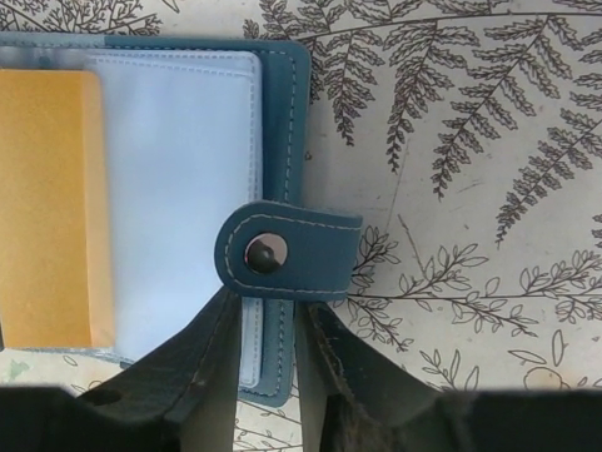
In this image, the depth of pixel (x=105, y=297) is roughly 0.158 m.
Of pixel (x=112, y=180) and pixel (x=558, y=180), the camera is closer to pixel (x=558, y=180).
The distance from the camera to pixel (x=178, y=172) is 0.143 m.
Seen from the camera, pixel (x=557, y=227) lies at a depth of 0.129 m.
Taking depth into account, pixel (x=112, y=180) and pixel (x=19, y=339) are 0.060 m apart.
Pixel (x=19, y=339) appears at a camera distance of 0.160 m.
